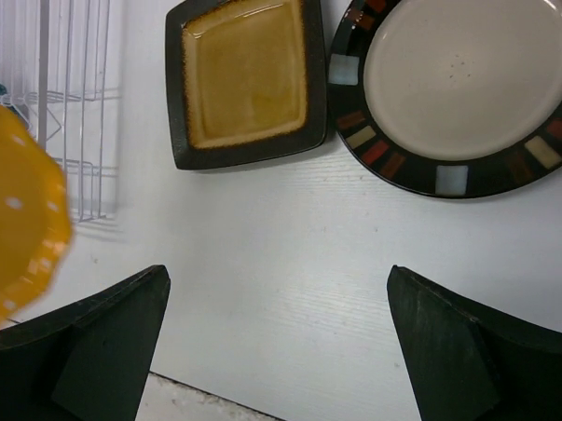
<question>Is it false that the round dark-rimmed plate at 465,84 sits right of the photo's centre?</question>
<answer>No</answer>
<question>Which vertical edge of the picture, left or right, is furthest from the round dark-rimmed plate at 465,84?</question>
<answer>Left</answer>
